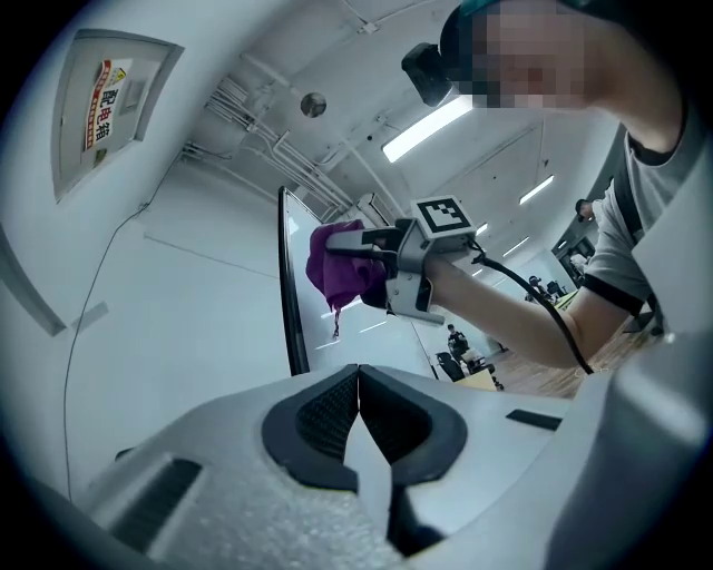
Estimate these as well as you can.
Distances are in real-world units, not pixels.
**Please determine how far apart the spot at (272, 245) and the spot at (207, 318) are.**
Around 88.5 centimeters.

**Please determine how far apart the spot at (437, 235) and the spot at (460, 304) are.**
Around 9.6 centimeters.

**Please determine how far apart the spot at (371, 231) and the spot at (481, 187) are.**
Around 404.5 centimeters.

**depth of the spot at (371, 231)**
20.9 centimeters.

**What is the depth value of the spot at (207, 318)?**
Maybe 74.4 centimeters.

